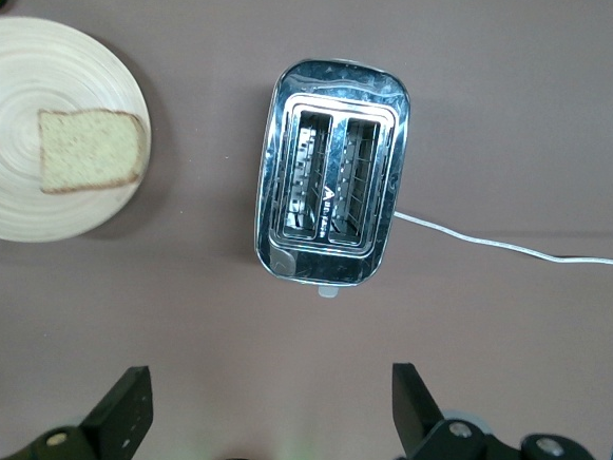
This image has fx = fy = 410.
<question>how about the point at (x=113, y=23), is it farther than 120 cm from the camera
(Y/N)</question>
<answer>N.</answer>
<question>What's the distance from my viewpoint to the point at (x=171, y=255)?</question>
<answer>64.1 cm.</answer>
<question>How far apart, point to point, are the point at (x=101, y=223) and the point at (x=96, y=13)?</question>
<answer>30.1 cm.</answer>
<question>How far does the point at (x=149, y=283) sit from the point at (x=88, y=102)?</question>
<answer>28.4 cm.</answer>
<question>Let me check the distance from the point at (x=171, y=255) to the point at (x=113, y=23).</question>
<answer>35.0 cm.</answer>
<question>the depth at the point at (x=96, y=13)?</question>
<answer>56.6 cm.</answer>
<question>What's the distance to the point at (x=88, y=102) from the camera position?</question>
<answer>56.8 cm.</answer>
